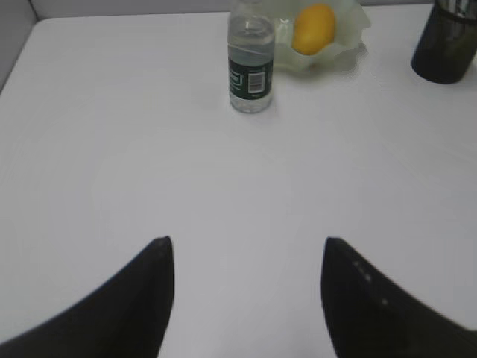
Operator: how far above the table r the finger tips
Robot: To bring its tips level with the table, the hand must descend 9.1 inches.
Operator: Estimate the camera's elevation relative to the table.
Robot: The lens's height over the table is 13.6 inches.
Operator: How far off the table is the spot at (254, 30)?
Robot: Relative to the table, the height of the spot at (254, 30) is 4.5 inches.
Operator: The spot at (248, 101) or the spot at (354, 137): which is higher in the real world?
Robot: Of the spot at (248, 101) and the spot at (354, 137), the spot at (248, 101) is higher.
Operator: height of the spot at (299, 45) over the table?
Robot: Relative to the table, the height of the spot at (299, 45) is 1.2 inches.
